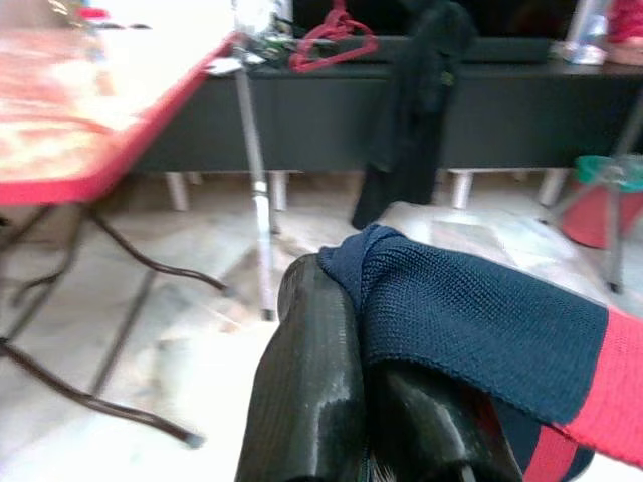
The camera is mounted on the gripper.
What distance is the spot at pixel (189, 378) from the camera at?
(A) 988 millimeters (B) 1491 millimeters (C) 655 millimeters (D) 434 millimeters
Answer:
(A)
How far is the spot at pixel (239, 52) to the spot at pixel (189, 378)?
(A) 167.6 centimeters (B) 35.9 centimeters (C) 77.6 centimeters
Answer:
(C)
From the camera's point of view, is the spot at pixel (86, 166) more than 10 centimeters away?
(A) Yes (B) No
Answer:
(A)
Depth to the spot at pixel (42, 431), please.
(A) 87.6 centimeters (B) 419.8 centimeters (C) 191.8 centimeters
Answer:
(A)
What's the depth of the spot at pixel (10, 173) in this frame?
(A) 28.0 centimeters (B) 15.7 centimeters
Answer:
(A)
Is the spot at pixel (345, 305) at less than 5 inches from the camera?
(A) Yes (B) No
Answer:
(A)
